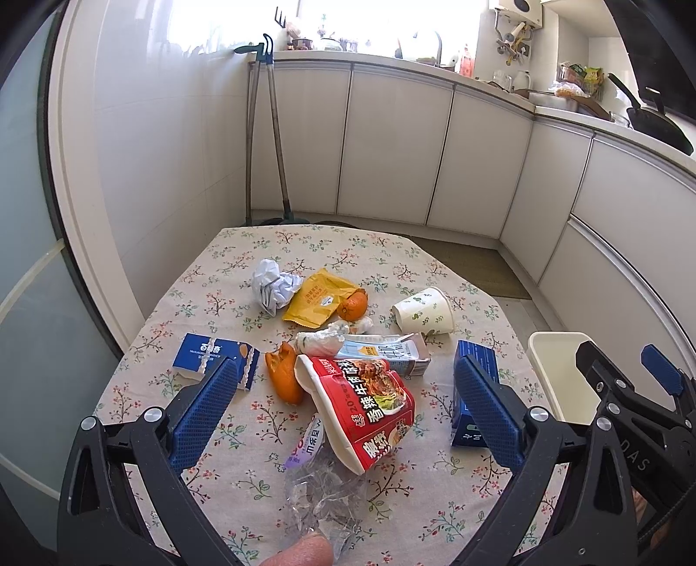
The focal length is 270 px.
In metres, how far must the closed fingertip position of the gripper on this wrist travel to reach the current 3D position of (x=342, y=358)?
0.167

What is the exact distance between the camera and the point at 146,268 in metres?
0.479

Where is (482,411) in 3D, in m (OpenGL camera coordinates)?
(0.049, -0.046, -0.081)

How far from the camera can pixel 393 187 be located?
1.055 metres

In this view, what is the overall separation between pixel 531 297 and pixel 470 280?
11.91 inches

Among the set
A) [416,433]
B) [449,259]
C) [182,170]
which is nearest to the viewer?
[416,433]

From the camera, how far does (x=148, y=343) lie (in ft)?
0.990

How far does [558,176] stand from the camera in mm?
712

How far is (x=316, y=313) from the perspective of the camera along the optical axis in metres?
0.385

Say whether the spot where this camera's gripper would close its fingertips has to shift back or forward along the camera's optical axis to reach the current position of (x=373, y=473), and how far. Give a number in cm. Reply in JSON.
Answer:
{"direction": "forward", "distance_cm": 8.9}

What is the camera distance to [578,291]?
634mm

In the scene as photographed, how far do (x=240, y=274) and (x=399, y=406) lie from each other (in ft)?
1.138

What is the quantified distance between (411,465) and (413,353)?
13.7 cm

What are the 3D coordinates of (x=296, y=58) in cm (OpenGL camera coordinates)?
(-18.9, 83.9, -71.8)

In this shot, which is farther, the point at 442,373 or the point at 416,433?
the point at 442,373

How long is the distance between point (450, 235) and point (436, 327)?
0.946 m

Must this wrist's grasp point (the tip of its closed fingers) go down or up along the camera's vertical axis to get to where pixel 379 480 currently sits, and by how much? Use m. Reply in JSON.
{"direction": "down", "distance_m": 0.159}

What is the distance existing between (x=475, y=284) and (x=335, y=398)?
3.047 feet

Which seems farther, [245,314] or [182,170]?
[182,170]

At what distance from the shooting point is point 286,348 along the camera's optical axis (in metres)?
0.319

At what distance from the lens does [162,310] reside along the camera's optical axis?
1.156ft

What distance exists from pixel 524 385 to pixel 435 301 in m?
0.192

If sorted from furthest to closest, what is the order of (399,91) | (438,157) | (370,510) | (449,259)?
(449,259) → (438,157) → (399,91) → (370,510)

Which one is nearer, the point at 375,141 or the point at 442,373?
the point at 442,373

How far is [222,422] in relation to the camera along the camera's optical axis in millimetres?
243

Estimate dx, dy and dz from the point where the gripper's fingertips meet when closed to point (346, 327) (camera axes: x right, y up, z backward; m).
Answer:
(-0.001, -0.020, -0.209)

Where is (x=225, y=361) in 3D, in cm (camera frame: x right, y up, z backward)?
(-5.0, -3.2, -9.9)
